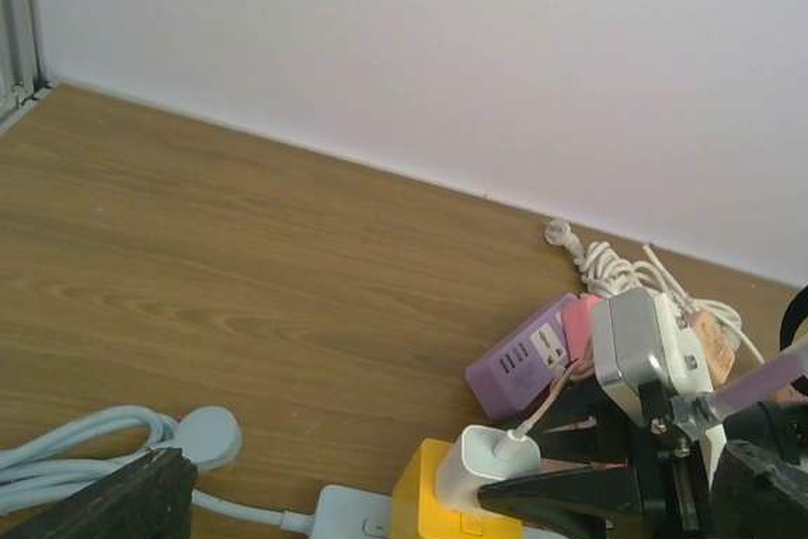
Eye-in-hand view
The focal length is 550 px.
To reach the purple power strip at (515, 369), the hand has to go right.
To line the gripper up with the light blue power strip at (347, 538) in its own frame, it must move 19.6cm down.
The left/right displacement of the light blue power strip at (347, 538) relative to the tool tip is 5.8cm to the left.
